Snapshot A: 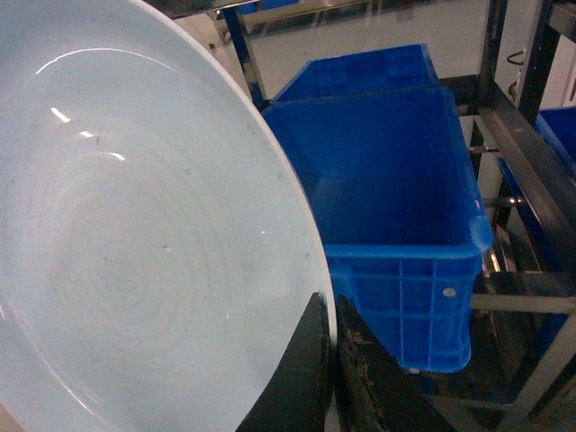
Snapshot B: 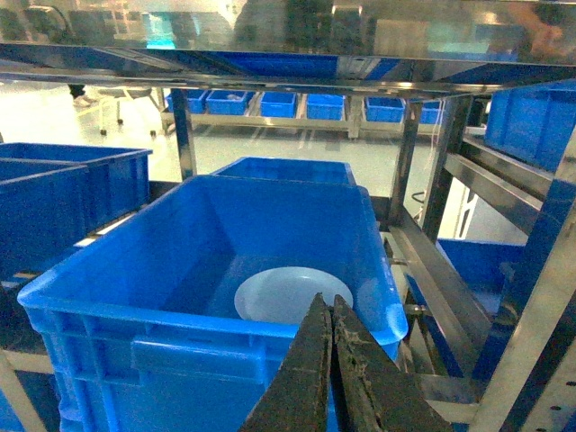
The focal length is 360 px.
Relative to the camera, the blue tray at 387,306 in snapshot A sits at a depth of 335 millimetres.
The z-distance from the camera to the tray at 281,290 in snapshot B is 618 millimetres.
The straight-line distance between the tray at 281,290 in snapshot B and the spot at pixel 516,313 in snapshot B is 355 millimetres.
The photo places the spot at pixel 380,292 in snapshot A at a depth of 325 millimetres.
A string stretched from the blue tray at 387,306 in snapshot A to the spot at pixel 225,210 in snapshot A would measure 266 millimetres.
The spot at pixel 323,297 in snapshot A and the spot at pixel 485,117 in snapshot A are 1026 millimetres apart.
